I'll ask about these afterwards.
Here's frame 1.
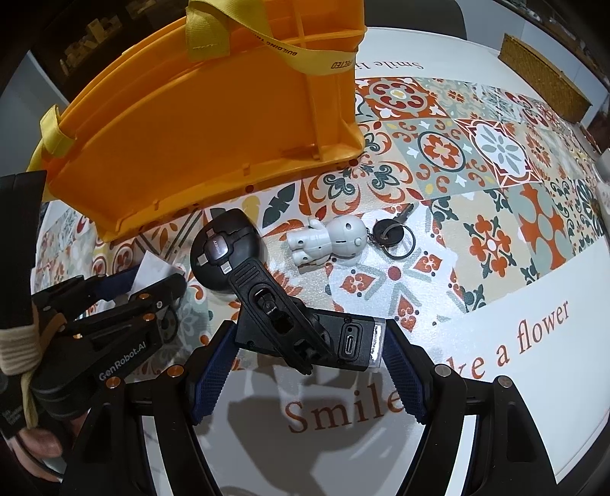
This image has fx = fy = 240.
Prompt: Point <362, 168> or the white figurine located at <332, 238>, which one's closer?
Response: the white figurine located at <332, 238>

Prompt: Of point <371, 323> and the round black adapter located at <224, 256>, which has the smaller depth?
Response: point <371, 323>

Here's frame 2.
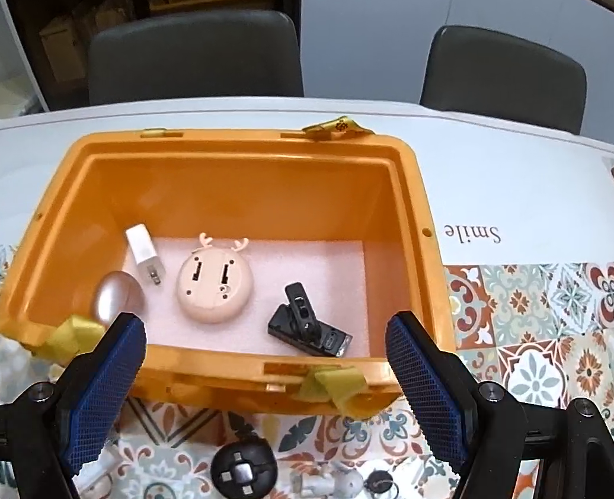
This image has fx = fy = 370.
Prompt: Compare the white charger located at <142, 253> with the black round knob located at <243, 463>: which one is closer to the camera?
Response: the black round knob

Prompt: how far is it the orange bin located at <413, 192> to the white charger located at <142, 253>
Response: roughly 24.8cm

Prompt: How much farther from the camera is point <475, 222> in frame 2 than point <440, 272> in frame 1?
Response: 28.2cm

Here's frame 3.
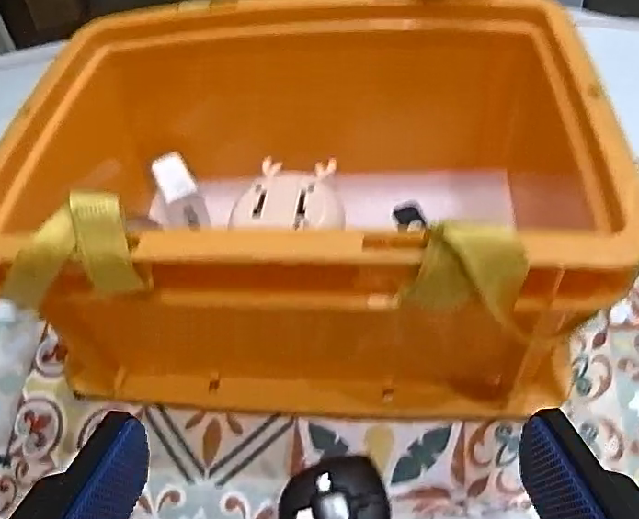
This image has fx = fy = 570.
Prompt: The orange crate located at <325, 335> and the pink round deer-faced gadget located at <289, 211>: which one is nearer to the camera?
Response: the orange crate

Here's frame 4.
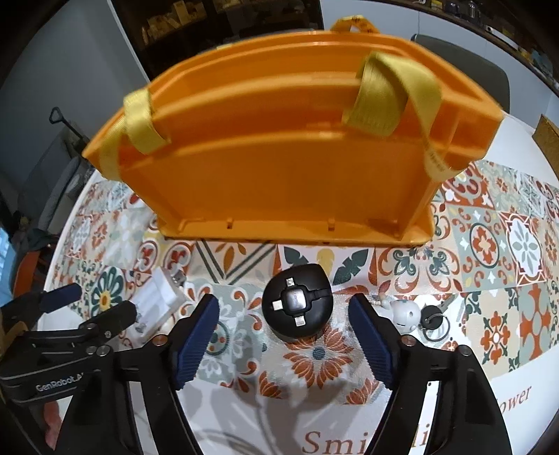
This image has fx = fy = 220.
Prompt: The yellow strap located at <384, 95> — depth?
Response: roughly 6.0cm

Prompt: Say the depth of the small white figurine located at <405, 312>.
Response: roughly 13.0cm

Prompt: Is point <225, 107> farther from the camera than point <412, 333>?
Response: no

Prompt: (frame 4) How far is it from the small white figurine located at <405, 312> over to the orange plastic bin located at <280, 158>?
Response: roughly 13.2cm

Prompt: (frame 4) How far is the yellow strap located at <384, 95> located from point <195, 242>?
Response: roughly 21.7cm

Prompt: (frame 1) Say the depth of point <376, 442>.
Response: roughly 12.0cm

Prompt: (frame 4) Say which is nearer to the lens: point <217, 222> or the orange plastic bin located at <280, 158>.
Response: the orange plastic bin located at <280, 158>

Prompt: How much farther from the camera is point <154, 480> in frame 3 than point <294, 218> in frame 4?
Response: 9.9cm

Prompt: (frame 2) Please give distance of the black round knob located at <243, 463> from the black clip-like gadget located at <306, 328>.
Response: roughly 12.3cm

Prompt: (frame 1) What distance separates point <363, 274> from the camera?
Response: roughly 15.6cm

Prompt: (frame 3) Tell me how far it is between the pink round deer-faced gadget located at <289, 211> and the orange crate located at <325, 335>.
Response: roughly 10.4cm

